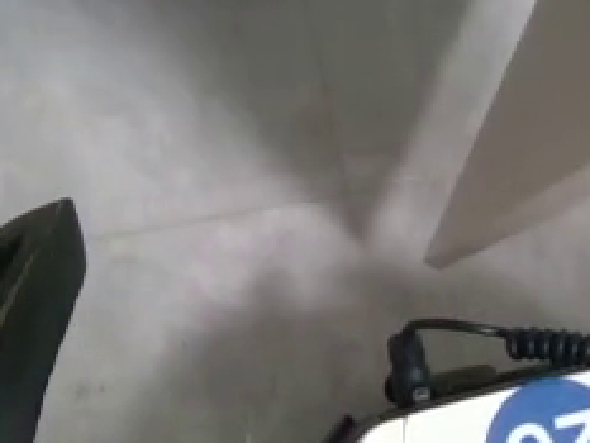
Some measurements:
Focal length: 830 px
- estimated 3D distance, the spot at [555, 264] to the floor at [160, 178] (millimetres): 383
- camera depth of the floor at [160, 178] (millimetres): 770
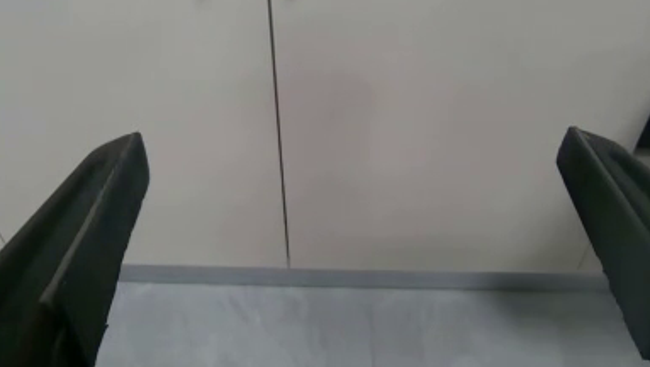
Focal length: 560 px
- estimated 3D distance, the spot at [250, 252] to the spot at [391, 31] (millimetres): 346
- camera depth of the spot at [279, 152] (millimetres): 604
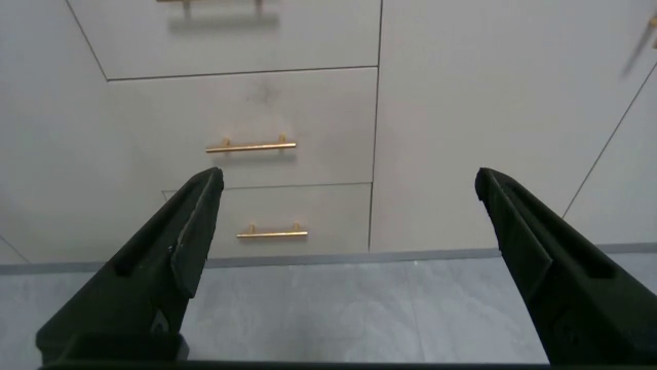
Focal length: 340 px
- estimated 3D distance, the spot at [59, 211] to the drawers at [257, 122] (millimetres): 478
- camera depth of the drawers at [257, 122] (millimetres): 522
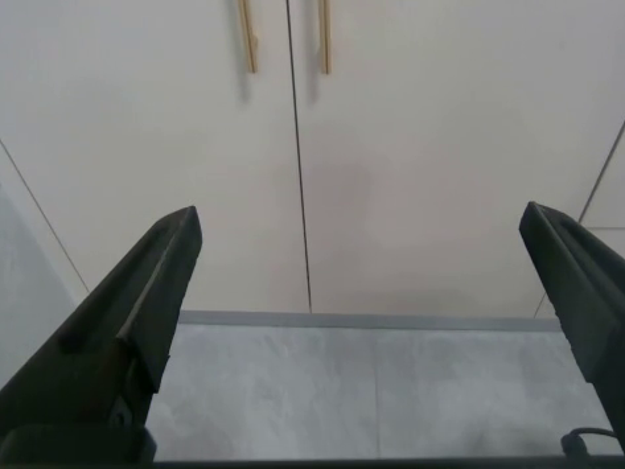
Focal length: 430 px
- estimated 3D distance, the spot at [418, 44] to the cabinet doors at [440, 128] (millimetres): 102
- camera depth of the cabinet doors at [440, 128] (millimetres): 504
